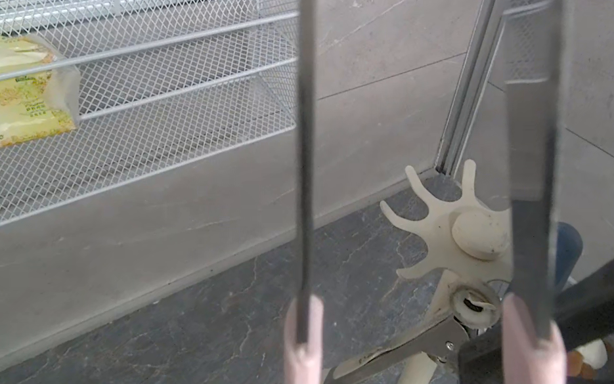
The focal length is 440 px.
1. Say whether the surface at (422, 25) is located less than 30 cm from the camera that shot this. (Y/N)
N
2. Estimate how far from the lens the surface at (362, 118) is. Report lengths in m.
About 0.722 m
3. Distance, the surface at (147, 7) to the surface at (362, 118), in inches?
About 15.5 in
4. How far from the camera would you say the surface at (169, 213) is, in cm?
About 62.1 cm
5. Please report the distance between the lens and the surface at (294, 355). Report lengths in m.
About 0.075 m
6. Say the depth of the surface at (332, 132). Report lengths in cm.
About 70.5 cm
